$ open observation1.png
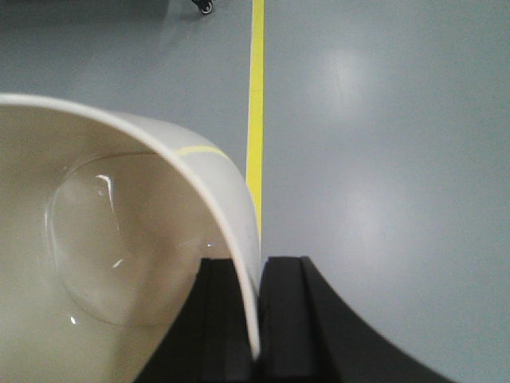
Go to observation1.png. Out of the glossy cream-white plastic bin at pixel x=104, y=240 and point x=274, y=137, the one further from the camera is point x=274, y=137.
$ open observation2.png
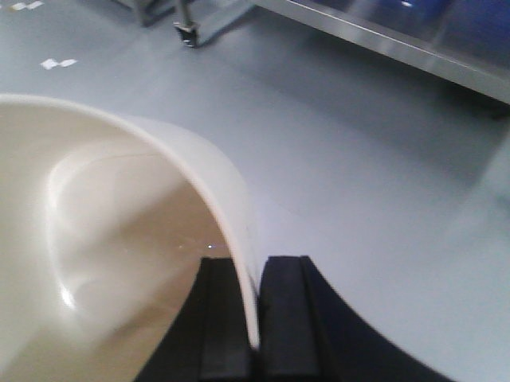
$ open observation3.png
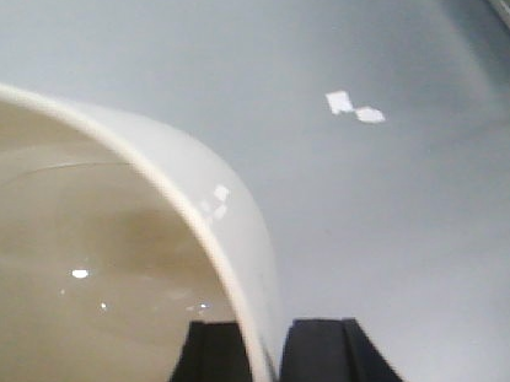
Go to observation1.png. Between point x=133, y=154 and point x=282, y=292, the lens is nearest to point x=282, y=292.
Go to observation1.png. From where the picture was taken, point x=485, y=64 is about 154.5 centimetres away.
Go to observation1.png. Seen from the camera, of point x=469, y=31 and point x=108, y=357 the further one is point x=469, y=31.
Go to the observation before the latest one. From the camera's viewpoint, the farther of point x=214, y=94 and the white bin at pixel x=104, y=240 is point x=214, y=94.
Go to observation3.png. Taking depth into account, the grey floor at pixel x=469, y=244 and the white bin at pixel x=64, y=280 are 114.3 centimetres apart.
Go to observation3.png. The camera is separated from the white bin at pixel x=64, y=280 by 19.9 centimetres.
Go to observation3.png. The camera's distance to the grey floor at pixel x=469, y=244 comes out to 122.4 centimetres.
